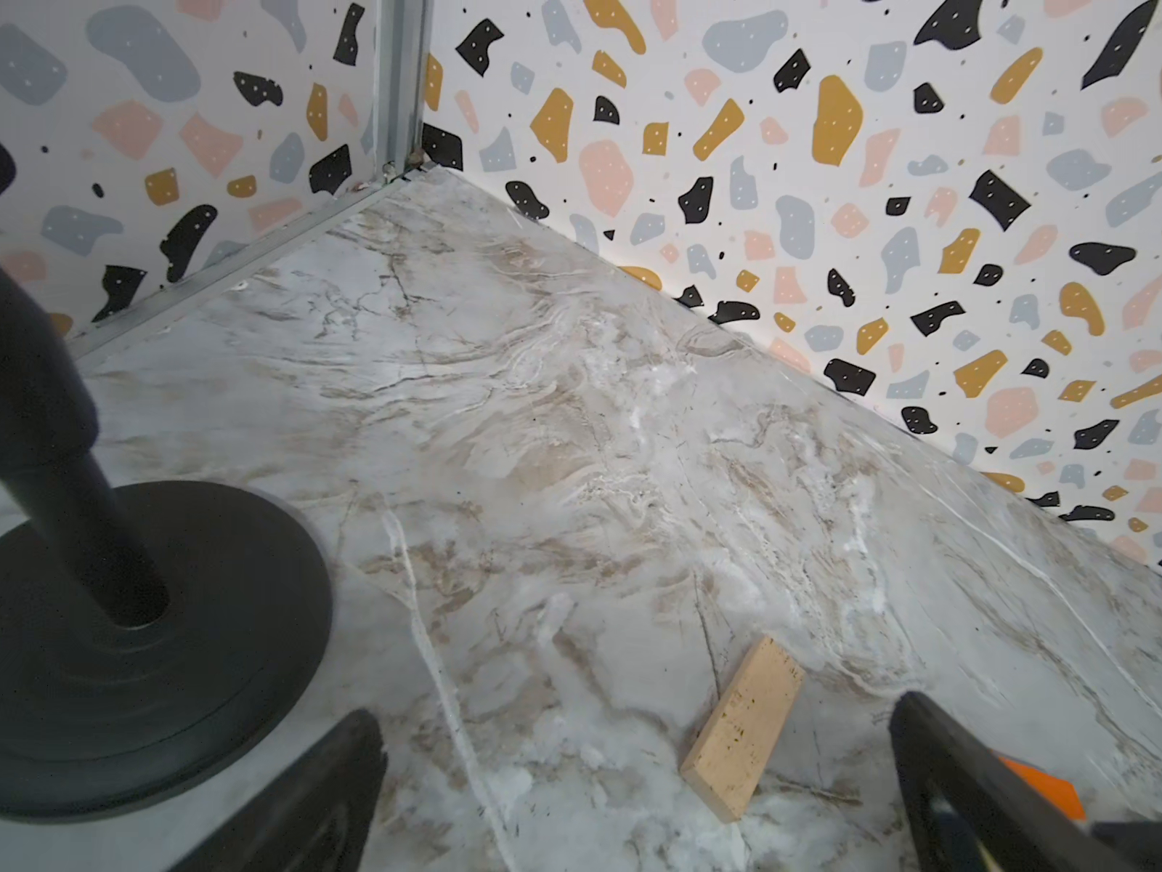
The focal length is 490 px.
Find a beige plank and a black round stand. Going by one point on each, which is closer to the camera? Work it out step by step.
Beige plank: pixel (744, 731), depth ≈ 24.0 cm
Black round stand: pixel (117, 650), depth ≈ 16.4 cm
Compare the depths: 16.4 < 24.0
Closer to the camera: black round stand
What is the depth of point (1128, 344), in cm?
46.7
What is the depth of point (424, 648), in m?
0.219
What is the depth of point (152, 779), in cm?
15.2
